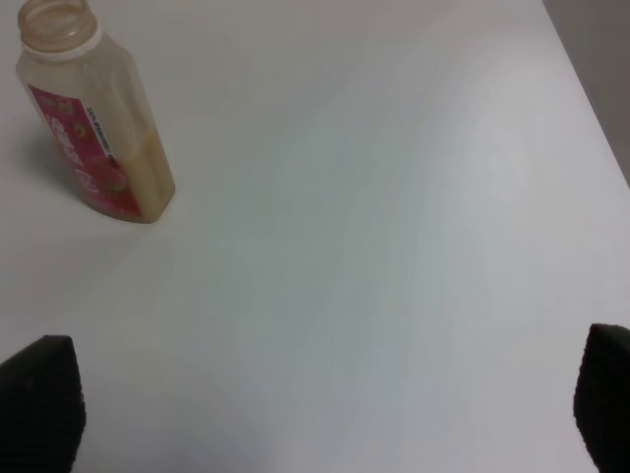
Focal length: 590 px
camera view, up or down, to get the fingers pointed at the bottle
up

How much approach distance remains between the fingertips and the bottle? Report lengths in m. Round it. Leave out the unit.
0.22

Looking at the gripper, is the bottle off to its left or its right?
left

